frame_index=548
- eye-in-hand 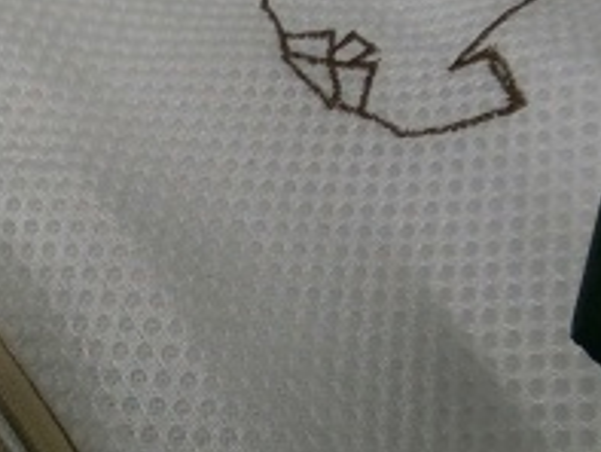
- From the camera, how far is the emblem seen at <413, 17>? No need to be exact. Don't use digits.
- Six inches.
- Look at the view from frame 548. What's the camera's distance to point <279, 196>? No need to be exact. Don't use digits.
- Five inches.
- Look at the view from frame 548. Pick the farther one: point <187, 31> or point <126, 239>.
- Point <187, 31>.
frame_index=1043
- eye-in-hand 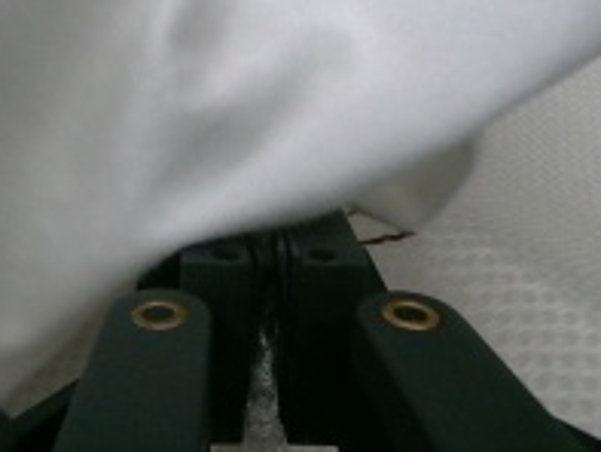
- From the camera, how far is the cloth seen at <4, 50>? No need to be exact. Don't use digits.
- Four inches.
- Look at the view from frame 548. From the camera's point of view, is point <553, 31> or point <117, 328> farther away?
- Point <553, 31>.
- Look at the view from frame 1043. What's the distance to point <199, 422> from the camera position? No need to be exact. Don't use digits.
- Two inches.
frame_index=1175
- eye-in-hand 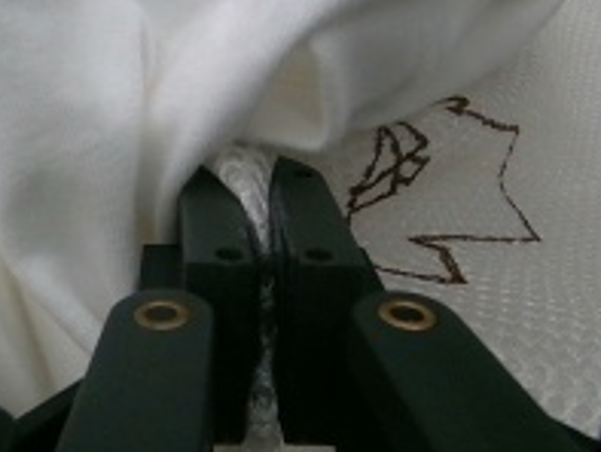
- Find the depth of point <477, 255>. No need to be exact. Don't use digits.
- Eight inches.
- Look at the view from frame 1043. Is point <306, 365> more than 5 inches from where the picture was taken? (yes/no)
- No.
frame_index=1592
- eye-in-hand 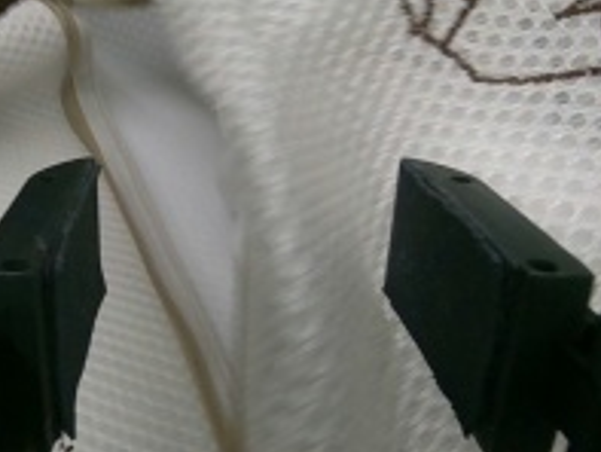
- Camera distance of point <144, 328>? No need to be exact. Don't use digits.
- Seven inches.
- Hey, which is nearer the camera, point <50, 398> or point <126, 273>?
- Point <50, 398>.
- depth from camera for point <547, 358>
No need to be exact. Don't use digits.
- Three inches.
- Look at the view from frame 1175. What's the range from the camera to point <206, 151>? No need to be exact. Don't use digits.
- Four inches.
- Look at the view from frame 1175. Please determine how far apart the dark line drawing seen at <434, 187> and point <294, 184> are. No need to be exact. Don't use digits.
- Five inches.
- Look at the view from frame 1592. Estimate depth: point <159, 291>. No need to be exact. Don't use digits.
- Seven inches.
